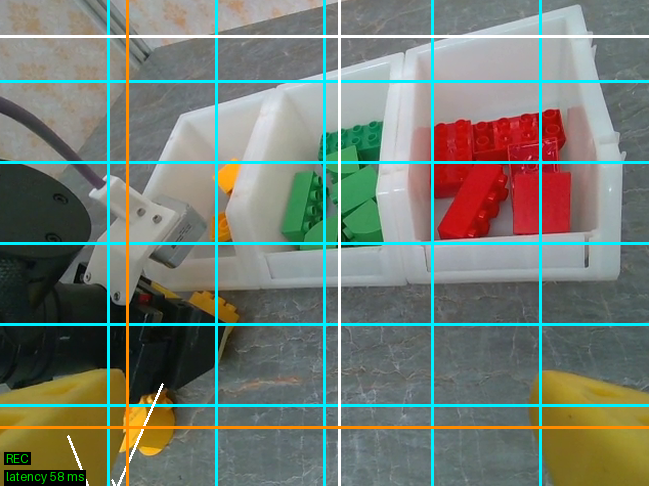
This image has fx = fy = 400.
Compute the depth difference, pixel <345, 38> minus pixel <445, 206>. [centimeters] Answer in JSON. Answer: {"answer_cm": 20.2}
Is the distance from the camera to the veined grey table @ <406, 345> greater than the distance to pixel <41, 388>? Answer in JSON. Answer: {"answer": true}
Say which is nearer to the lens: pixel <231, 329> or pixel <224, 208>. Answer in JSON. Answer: {"answer": "pixel <231, 329>"}
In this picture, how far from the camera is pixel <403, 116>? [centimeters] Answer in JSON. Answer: {"answer_cm": 27.7}
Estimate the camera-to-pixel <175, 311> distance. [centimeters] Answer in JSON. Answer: {"answer_cm": 26.7}
